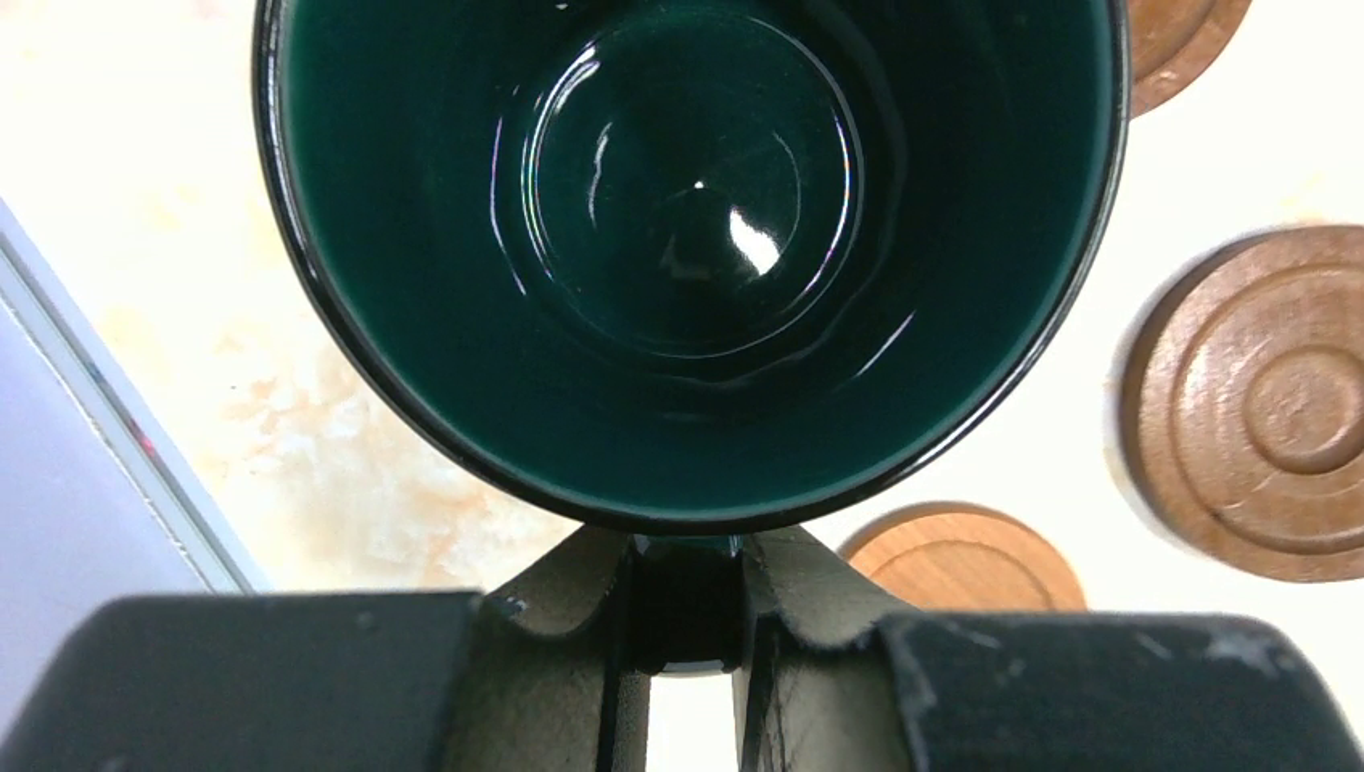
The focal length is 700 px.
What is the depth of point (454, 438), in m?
0.08
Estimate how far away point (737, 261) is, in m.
0.14
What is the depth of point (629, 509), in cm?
8.5
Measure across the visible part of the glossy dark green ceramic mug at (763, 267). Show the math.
True span ≈ 9.2 cm
Edges: (298, 267), (1084, 267)
Span in the image = 1084 - 298 = 786 px
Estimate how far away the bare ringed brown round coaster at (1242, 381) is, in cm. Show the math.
True span ≈ 10.1 cm
Edges: (1242, 242), (1242, 568)
Span in the image = 568 - 242 = 326 px
Depth = focal length · true span / span in the image = 700 · 10.1 / 326 = 21.7 cm
